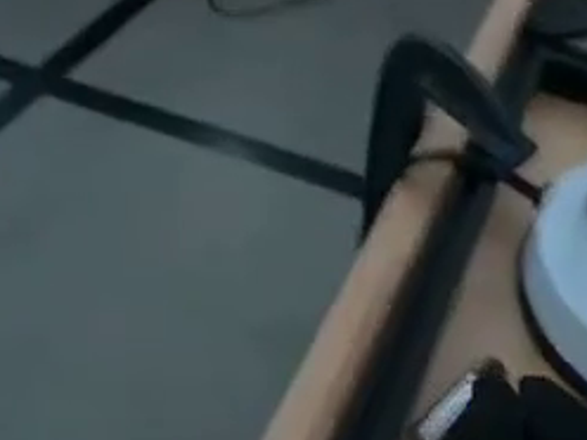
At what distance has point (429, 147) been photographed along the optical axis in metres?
0.333

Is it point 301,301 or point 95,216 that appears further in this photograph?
point 95,216

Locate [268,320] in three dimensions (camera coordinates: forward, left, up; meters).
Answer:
(1.340, 0.038, -0.174)

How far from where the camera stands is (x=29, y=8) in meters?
2.000

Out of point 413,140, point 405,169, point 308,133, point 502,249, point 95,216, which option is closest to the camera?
point 502,249

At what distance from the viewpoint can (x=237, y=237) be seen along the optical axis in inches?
58.16

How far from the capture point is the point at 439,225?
29.5 centimetres

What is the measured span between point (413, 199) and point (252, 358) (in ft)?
3.311

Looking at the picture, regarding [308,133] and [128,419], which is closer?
[128,419]

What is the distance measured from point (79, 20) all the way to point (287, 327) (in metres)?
1.040

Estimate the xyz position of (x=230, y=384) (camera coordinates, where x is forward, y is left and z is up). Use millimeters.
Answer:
(1250, 96, -264)

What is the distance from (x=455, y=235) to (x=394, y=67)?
0.337ft

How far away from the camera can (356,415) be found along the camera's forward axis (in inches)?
9.30

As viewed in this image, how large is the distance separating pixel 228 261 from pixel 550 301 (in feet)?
3.929

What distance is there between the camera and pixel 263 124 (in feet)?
5.671

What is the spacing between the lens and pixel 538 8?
15.51 inches

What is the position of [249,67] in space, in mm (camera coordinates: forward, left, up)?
(1870, 92, 353)

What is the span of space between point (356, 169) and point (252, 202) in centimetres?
23.5

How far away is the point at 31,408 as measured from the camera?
48.13 inches

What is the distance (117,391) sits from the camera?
1241mm

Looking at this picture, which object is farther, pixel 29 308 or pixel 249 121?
pixel 249 121

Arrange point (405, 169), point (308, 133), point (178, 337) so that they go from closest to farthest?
point (405, 169), point (178, 337), point (308, 133)

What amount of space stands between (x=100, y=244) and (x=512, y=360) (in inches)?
49.92
